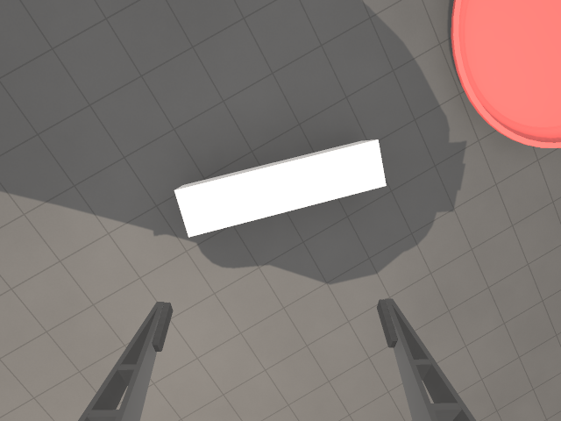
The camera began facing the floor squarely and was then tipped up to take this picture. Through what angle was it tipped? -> 12 degrees
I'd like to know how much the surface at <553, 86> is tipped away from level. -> 0 degrees
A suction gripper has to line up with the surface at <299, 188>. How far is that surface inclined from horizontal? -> 0 degrees
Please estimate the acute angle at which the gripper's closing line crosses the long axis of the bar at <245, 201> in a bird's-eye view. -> 13 degrees
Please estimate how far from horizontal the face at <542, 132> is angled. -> 26 degrees
